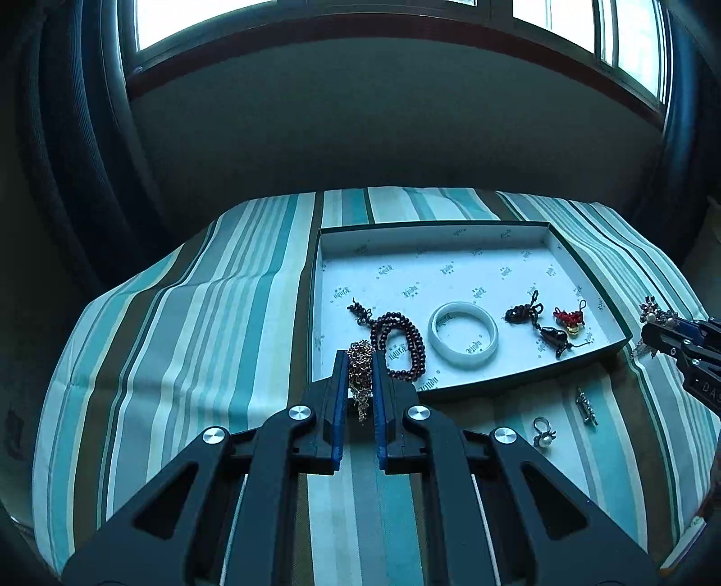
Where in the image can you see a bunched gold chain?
(360,369)

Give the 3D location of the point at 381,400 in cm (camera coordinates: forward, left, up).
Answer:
(8.9, -0.7, -3.6)

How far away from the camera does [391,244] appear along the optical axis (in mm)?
342

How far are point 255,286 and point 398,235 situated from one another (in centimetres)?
18.3

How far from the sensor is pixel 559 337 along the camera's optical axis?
0.223 m

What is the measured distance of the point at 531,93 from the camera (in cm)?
52.2

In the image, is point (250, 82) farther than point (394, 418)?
Yes

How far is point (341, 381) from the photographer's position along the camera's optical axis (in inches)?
3.95

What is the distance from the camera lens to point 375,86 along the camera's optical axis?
0.537 m

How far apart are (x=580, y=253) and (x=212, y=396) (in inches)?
20.75

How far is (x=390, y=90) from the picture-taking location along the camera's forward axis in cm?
54.7

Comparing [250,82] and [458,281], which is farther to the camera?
[250,82]

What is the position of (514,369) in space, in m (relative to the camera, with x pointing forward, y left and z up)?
(0.219, -0.141, -0.071)

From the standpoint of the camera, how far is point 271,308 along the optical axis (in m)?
0.287

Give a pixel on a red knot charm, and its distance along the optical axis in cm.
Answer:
(568, 319), 23.9 cm

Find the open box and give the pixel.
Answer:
(406, 261)

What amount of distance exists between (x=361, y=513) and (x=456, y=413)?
10.7cm

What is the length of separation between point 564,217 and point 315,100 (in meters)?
0.627

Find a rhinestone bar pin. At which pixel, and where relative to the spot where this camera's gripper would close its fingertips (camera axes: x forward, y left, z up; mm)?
[585, 405], offset (44, -205, -68)

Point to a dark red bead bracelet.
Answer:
(399, 343)

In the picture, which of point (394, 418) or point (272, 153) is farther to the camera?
point (272, 153)

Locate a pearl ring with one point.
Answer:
(543,432)

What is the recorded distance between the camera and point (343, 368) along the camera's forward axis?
11.0 centimetres
